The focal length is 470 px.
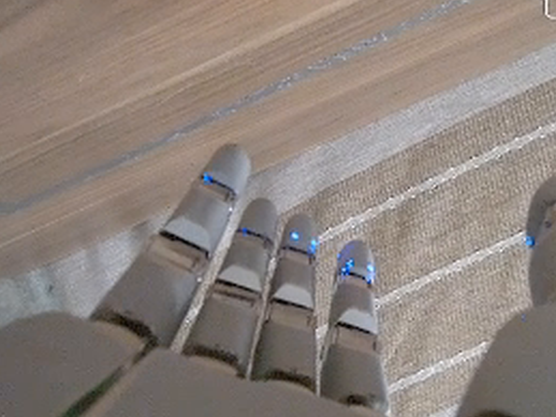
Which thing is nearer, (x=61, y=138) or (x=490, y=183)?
(x=61, y=138)

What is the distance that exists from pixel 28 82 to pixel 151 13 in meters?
0.077

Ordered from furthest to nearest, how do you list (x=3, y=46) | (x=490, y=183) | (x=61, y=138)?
(x=490, y=183), (x=61, y=138), (x=3, y=46)

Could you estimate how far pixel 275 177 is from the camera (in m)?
0.650

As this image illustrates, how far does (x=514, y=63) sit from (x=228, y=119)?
1.269 ft

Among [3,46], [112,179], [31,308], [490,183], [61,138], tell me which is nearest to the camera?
[3,46]

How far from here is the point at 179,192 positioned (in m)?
0.618

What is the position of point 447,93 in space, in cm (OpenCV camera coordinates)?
(22.0, -13.4, 60.7)

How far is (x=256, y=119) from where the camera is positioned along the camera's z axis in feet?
1.521

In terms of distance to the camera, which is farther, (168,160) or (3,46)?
(168,160)

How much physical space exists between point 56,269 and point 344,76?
505 millimetres

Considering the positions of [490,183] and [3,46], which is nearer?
[3,46]

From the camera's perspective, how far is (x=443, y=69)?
521 mm

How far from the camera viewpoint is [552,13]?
47.9 cm

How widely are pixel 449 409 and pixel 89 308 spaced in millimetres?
516

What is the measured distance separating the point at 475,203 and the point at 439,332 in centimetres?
16.1

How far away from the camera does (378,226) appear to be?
24.14 inches

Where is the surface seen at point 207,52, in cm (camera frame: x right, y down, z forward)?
(-4.1, -8.6, 31.2)

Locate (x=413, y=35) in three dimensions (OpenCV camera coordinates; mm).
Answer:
(116, -132, 405)

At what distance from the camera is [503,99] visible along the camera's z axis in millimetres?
590

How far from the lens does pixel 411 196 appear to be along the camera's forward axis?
606 millimetres

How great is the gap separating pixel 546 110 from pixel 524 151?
0.174ft

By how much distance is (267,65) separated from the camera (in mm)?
360
